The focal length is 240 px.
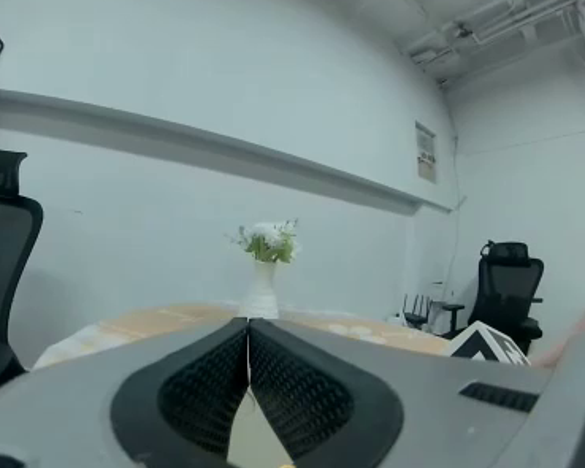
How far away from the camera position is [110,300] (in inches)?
38.50

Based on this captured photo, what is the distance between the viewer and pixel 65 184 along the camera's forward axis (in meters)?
0.815

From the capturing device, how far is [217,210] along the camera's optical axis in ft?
4.142

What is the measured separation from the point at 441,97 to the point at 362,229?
2163mm

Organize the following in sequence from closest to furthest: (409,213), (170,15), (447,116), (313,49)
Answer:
(170,15), (313,49), (409,213), (447,116)

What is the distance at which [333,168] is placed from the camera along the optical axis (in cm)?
154.1

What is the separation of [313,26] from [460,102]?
217.1 centimetres

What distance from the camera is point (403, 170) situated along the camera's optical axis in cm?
197.0

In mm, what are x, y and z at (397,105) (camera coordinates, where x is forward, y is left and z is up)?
(1937, -981, 1115)

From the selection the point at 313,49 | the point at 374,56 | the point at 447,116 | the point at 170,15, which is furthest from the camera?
the point at 447,116

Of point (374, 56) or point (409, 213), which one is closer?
point (374, 56)

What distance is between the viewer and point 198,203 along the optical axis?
1201mm

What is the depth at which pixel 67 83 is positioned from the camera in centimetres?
64.9

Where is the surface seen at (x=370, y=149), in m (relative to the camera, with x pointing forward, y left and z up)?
(1.714, -0.594, 0.611)

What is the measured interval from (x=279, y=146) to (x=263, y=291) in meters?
0.941

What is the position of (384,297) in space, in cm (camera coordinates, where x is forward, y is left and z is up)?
(212.3, -82.0, -56.7)

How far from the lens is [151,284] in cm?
109.0

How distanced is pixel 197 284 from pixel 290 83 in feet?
4.338

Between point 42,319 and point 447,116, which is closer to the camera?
point 42,319

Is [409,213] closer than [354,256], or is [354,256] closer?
[354,256]

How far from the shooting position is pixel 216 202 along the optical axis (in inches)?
49.41

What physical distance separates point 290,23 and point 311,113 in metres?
0.707

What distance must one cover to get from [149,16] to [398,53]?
2342mm
